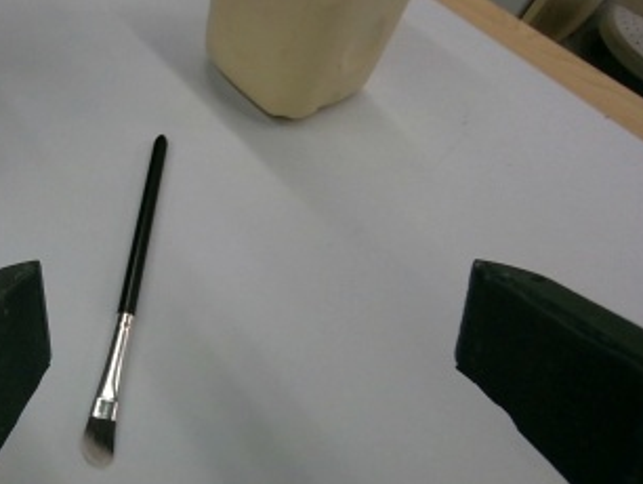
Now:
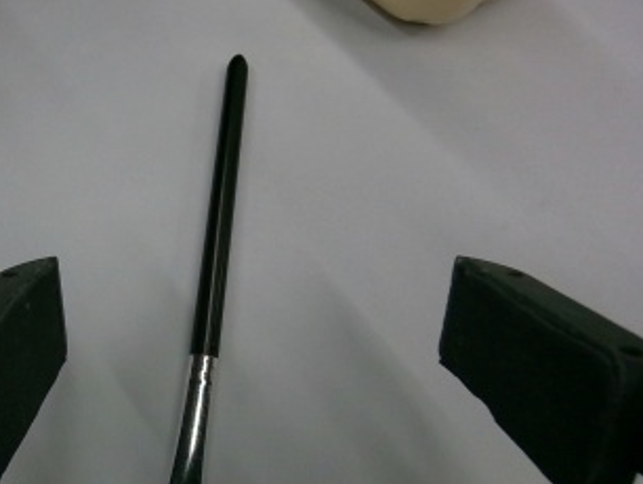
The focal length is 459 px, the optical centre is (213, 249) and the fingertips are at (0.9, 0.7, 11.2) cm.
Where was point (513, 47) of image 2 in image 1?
[347, 134]
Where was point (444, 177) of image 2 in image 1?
[295, 217]
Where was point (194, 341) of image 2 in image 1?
[119, 304]
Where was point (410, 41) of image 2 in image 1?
[279, 129]
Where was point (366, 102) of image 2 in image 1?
[246, 167]
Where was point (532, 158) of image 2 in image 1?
[355, 205]
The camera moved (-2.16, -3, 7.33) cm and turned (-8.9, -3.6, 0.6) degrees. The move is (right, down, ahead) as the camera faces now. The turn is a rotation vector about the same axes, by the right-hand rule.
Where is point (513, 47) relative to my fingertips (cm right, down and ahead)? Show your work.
Same point in image 1: (347, 134)
Lens distortion: small
With the camera's turn undone = (347, 134) rotated by (8.9, 3.6, -0.6) degrees = (386, 49)
Disparity in x = 386 - 513 = -127 px
Pixels from centre = 386 - 213 = 173 px
Depth = (focal length × move right - pixels from centre × move ahead) / disparity = (459 × (-2.16) - 173 × 7.33) / (-127) = (-991.44 - 1268.09) / (-127) = -2259.53 / (-127) = 17.8 cm
Right of the camera ≈ 11.8 cm
Down from the camera ≈ -8.0 cm
Offset = (right, down, depth) - fingertips = (11.8, -8.0, 17.8) - (0.9, 0.7, 11.2) = (10.9, -8.7, 6.6) cm
Between the fingers? no
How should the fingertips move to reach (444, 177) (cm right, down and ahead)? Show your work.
Same point in image 1: (295, 217)
Lens distortion: small
With the camera's turn undone = (295, 217) rotated by (8.9, 3.6, -0.6) degrees = (327, 142)
Disparity in x = 327 - 444 = -117 px
Pixels from centre = 327 - 213 = 114 px
Depth = (focal length × move right - pixels from centre × move ahead) / disparity = (459 × (-2.16) - 114 × 7.33) / (-117) = (-991.44 - 835.62) / (-117) = -1827.06 / (-117) = 15.6 cm
Right of the camera = (x - centre x) × depth / focal length = (444 - 213) × 15.6 / 459 = 7.9 cm
Down from the camera = (y - centre y) × depth / focal length = (177 - 249) × 15.6 / 459 = -2.4 cm
Offset = (right, down, depth) - fingertips = (7.9, -2.4, 15.6) - (0.9, 0.7, 11.2) = (7.0, -3.1, 4.4) cm
Between the fingers? no
